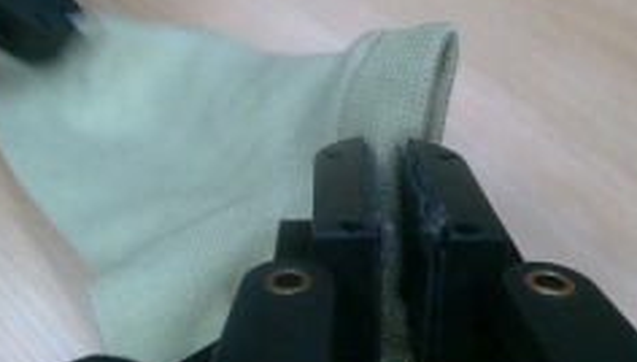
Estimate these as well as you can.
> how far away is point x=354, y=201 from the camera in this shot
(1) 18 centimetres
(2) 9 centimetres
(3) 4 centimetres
2
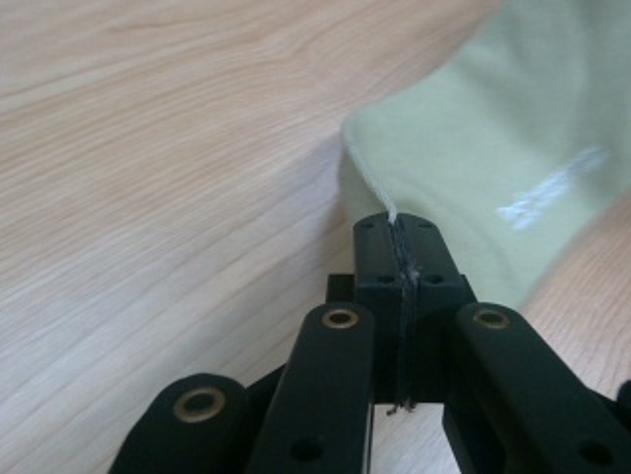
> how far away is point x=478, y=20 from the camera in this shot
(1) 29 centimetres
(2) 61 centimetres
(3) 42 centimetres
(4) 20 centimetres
4
